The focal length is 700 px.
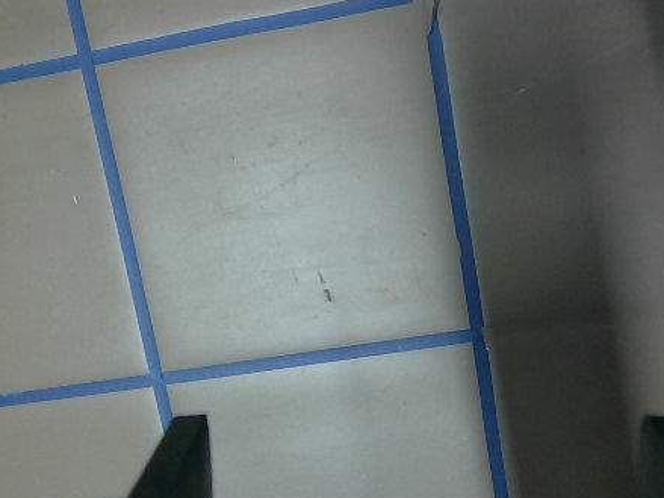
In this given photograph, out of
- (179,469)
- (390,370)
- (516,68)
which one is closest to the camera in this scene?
(179,469)

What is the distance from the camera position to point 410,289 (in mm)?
494

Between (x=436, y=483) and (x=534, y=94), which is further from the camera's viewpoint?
(x=436, y=483)

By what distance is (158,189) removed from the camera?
500mm

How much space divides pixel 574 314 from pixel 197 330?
26.9 centimetres

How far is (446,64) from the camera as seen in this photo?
458 mm

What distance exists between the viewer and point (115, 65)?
19.06 inches

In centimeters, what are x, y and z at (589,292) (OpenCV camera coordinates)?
(17.7, 3.0, 48.0)

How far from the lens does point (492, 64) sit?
17.88 inches

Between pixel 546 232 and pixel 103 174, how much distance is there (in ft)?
1.028

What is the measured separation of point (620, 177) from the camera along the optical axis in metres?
0.460

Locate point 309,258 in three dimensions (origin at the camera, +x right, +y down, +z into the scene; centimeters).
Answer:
(-1.6, 0.6, 49.8)

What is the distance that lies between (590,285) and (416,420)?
0.515ft

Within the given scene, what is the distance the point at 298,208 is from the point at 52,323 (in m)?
0.207

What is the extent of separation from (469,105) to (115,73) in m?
0.245

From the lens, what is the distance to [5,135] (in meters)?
0.504

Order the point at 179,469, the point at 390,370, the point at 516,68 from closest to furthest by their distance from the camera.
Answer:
1. the point at 179,469
2. the point at 516,68
3. the point at 390,370

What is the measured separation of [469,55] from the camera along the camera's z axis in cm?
45.5

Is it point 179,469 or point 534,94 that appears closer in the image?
point 179,469

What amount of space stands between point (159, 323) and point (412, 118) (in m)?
0.236

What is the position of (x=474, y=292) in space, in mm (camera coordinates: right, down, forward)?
(100, 31, 489)

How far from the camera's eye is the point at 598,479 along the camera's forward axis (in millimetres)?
508

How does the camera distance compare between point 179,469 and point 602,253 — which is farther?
point 602,253
